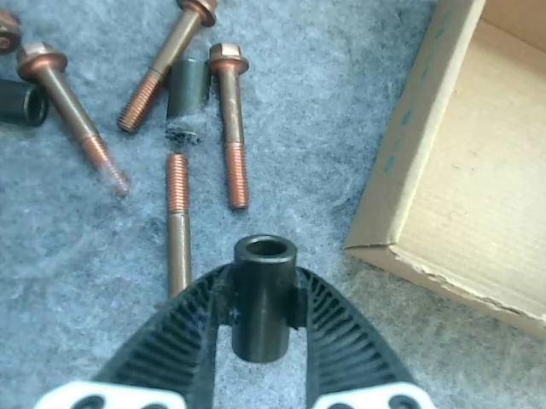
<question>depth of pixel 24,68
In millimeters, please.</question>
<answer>approx. 162 millimeters</answer>
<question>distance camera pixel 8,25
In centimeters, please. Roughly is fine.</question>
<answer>approx. 16 centimeters</answer>
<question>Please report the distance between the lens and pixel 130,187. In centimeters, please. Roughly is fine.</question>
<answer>approx. 17 centimeters</answer>
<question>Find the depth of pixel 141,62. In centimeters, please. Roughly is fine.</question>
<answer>approx. 18 centimeters</answer>
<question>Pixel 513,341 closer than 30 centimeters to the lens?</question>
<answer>yes</answer>
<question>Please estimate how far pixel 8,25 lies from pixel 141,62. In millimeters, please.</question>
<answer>approx. 55 millimeters</answer>
